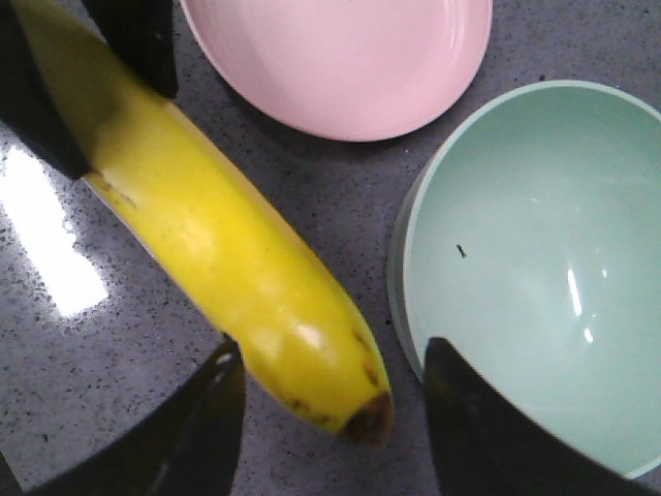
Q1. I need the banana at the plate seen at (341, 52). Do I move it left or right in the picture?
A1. Right.

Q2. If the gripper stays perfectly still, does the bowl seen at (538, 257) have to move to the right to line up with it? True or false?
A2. False.

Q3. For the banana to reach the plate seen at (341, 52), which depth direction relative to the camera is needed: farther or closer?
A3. Farther.

